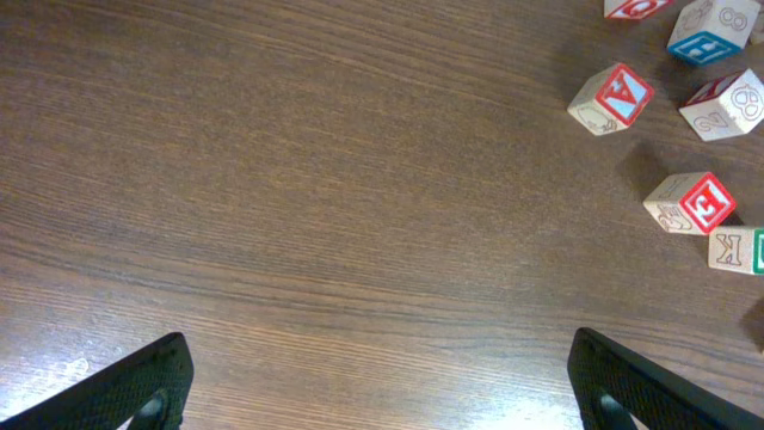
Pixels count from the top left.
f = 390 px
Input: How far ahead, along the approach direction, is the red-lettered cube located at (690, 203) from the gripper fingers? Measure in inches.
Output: 6.0 inches.
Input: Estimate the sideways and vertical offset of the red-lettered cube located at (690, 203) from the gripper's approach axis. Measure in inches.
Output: 7.7 inches right; 1.1 inches down.
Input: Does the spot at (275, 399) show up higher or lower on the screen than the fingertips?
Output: Lower.
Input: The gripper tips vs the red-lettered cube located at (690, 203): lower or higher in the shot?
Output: Lower.
